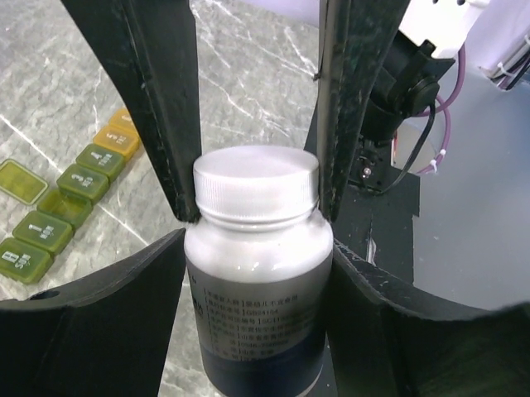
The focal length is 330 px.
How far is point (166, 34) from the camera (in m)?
0.080
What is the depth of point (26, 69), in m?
0.403
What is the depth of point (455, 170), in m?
0.450
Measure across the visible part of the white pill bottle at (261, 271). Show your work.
True size ≈ 4.5 cm
Opposite edges: (188, 271), (329, 271)
Size in the image = 329 - 188 = 141 px
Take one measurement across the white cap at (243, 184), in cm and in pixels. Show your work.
True size ≈ 3.5 cm
Opposite edges: (195, 184), (317, 184)
Size in the image = 317 - 195 = 122 px
